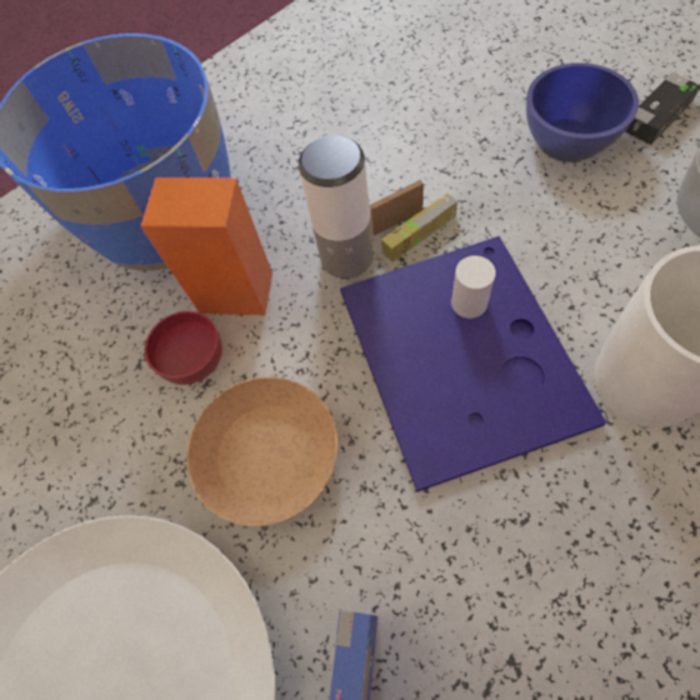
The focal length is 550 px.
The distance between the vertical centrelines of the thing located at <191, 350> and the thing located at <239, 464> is 12.8 centimeters.
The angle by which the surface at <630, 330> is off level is 89°.
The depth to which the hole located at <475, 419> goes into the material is 0.4 centimeters.
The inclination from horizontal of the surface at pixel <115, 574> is 0°.
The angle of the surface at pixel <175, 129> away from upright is 11°.
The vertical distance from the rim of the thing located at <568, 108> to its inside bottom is 5.0 centimeters.
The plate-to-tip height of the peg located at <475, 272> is 5.0 centimeters.
